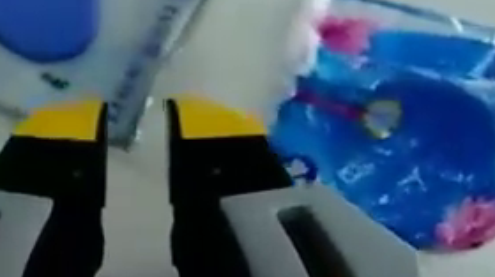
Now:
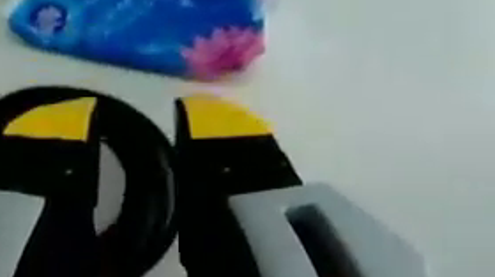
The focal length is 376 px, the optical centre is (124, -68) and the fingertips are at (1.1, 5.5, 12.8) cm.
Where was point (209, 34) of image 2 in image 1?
[459, 204]
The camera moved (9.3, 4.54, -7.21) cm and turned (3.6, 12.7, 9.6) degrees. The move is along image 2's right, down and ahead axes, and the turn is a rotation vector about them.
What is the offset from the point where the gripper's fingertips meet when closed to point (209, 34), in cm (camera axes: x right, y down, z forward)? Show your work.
In image 1: (459, 204)
Lens distortion: too large to triangulate
Depth by eye ≈ 16.4 cm
Right of the camera ≈ 3.9 cm
Down from the camera ≈ 4.6 cm
From the fingertips = (right, down, depth) - fingertips = (3.9, 4.6, 16.4) - (1.1, 5.5, 12.8) = (2.8, -0.9, 3.6) cm
Would the fingertips close on that exact spot? no
